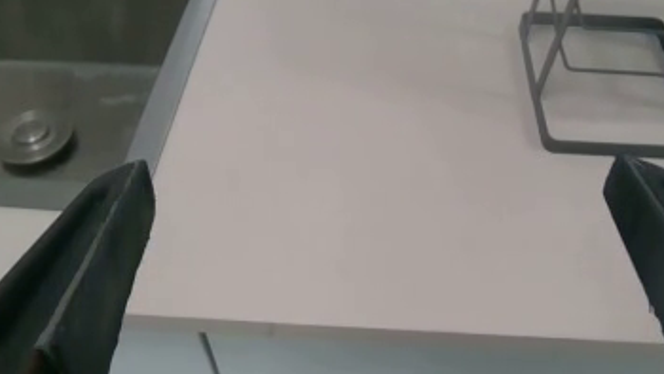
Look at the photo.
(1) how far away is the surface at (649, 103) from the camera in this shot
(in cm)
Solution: 42.5 cm
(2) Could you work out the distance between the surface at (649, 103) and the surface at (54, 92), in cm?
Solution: 59.4 cm
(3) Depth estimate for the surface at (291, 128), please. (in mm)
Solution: 398 mm
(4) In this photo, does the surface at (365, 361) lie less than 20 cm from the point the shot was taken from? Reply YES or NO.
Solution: NO
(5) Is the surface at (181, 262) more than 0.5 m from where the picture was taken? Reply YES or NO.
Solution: NO
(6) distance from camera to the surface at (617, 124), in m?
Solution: 0.411 m
